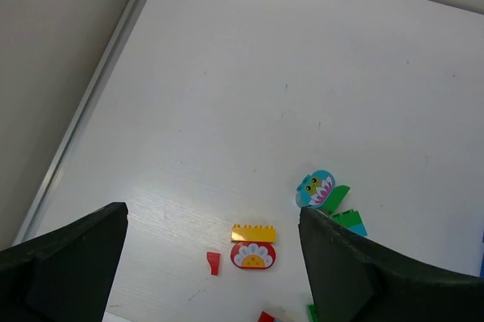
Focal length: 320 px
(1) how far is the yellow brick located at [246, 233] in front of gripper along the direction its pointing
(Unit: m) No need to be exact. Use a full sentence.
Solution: Measured along the approach axis, the fingertips are short of the yellow brick located at [246, 233] by 0.15 m.
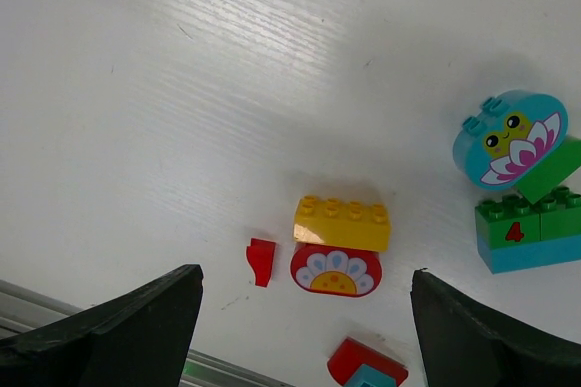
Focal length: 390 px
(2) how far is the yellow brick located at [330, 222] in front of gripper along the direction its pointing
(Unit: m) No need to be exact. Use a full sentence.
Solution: Measured along the approach axis, the fingertips are short of the yellow brick located at [330, 222] by 0.09 m.
